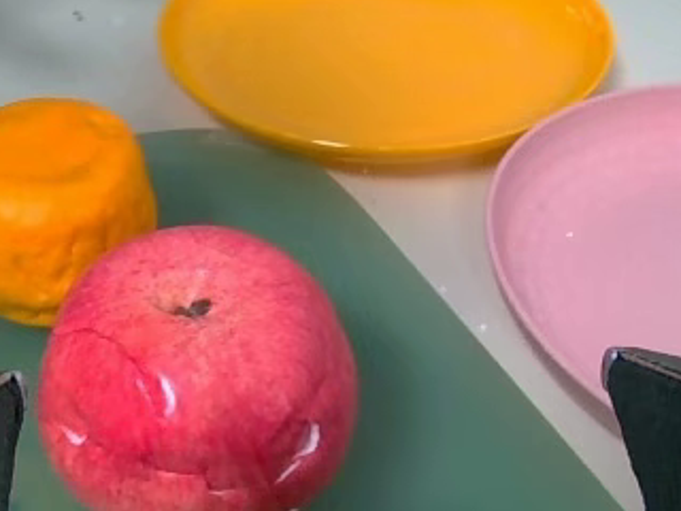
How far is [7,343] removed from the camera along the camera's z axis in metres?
0.255

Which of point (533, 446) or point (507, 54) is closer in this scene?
point (533, 446)

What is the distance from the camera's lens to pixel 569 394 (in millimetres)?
256

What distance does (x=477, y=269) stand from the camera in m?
0.296

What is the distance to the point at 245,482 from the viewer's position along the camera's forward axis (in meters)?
0.181

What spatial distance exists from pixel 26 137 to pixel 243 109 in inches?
5.12

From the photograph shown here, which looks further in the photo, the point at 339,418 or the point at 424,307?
the point at 424,307

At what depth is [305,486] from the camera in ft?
0.627

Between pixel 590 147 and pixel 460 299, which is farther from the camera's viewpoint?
pixel 590 147

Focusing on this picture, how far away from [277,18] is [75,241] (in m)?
0.227

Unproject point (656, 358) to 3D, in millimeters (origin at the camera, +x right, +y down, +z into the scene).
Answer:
(35, 12, 97)

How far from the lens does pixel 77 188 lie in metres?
0.234

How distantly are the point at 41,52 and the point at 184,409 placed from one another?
0.288 m

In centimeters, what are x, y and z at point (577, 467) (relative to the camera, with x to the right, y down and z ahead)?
(6.5, 5.8, 23.6)

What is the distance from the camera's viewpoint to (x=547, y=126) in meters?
0.336

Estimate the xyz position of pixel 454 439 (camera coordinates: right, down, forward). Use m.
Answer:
(0.032, 0.052, 0.240)

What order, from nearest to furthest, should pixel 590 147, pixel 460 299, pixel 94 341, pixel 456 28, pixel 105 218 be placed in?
pixel 94 341, pixel 105 218, pixel 460 299, pixel 590 147, pixel 456 28

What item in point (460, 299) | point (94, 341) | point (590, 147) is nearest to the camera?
point (94, 341)

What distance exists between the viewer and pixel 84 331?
0.593 ft

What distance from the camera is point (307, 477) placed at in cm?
19.1

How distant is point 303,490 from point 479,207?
0.160m

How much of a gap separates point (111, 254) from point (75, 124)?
68 mm

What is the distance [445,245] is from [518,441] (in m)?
0.085
